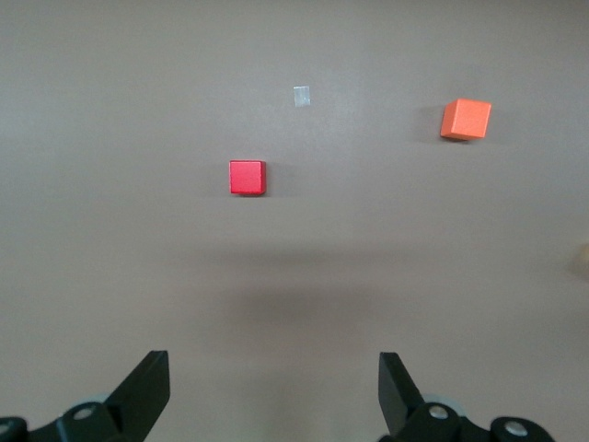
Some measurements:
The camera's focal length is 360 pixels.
the orange cube at (465, 120) physical width: 6.0cm
true width of the red block at (246, 172): 5.2cm
